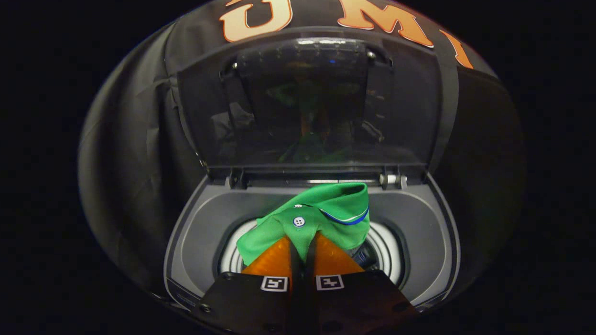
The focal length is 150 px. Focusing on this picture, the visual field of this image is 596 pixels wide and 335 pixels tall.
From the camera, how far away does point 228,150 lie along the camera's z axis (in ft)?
0.81

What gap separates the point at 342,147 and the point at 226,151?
0.19 m

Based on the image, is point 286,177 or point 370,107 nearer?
point 370,107

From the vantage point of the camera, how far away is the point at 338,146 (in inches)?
8.55

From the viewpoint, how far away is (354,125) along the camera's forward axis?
0.641 feet

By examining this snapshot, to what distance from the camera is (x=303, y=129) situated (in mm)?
209

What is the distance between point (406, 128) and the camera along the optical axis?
18.0cm

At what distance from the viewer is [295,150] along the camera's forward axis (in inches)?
9.06

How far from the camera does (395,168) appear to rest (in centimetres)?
21.7

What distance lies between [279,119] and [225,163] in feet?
0.46

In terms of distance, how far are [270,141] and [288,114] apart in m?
0.06

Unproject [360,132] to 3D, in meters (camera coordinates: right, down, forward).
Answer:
(0.087, -0.057, 0.200)

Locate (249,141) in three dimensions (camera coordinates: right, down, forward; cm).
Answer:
(-7.7, -4.7, 23.1)

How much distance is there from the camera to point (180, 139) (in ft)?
1.59

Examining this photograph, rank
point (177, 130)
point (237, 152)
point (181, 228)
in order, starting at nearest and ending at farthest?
1. point (181, 228)
2. point (237, 152)
3. point (177, 130)

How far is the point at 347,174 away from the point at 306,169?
2.58 inches

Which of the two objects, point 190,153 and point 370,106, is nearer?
point 370,106
